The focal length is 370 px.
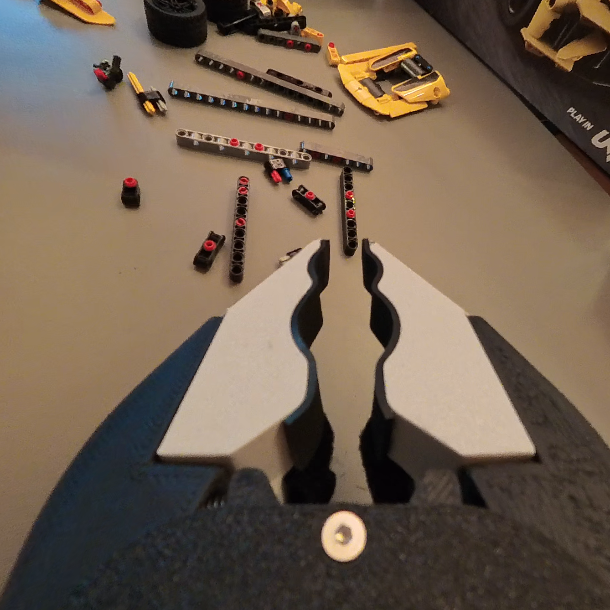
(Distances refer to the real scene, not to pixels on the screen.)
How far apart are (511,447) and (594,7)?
41.9 cm

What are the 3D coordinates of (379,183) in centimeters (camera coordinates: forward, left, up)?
(26.3, -5.7, 9.2)

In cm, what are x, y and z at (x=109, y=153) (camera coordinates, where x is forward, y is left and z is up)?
(23.2, 11.4, 9.2)

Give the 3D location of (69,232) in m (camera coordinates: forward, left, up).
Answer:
(0.205, 0.119, 0.039)

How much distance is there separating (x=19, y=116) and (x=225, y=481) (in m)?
0.266

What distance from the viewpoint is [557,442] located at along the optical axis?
0.062 m

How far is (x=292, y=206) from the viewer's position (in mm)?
239

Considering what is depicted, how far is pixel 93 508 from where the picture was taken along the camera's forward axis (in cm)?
6.3

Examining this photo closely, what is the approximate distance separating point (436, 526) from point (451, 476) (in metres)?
0.010

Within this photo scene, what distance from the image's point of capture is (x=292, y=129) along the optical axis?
27.3 centimetres

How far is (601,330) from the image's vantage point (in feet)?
0.774

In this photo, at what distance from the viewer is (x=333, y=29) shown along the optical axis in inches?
13.73

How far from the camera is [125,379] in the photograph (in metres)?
0.178

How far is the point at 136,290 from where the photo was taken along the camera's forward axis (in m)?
0.197

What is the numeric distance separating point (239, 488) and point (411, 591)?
2.9cm

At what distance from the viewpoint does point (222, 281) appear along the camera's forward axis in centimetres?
20.7
